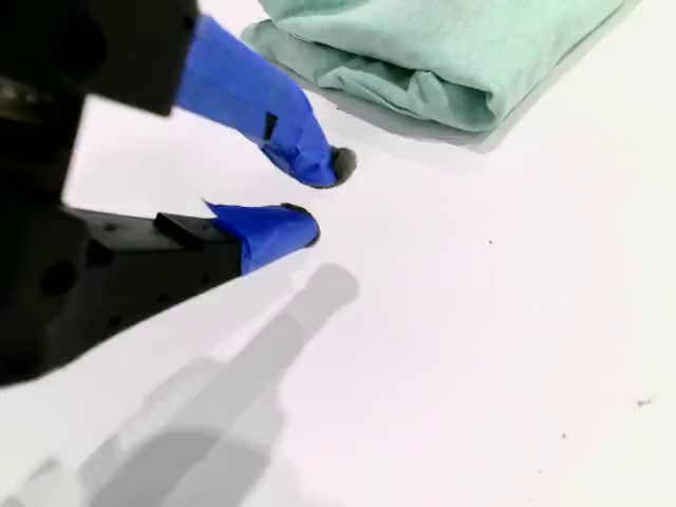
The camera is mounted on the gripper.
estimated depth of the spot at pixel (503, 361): 11.8 centimetres
